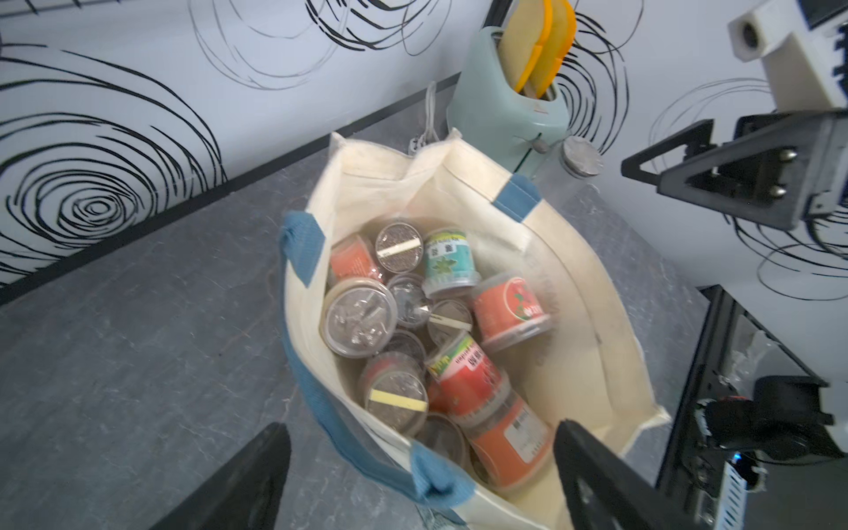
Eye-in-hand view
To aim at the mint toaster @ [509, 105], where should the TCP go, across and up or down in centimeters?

right by 12.4, up by 9.1

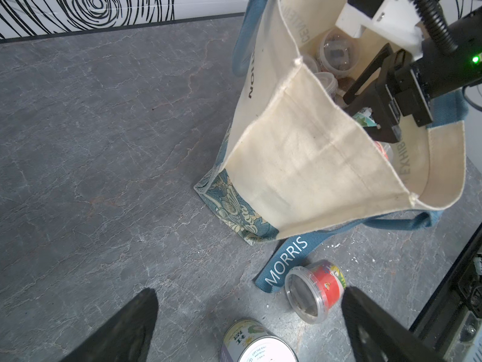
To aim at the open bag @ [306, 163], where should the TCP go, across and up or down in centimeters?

right by 4.6, up by 2.7

